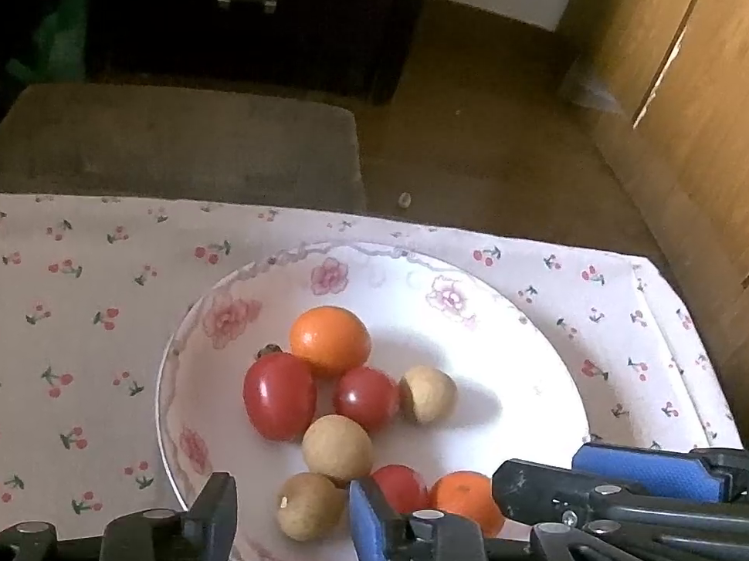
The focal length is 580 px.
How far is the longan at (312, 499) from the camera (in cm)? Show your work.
True span ~ 2.6 cm
Edges: (302, 541), (319, 475)
Span in the image = sqrt((319 - 302)**2 + (541 - 475)**2) = 68 px
Depth = focal length * true span / span in the image = 580 * 2.6 / 68 = 22.2 cm
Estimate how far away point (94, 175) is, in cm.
35.5
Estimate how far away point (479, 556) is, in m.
0.087
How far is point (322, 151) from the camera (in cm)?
40.6
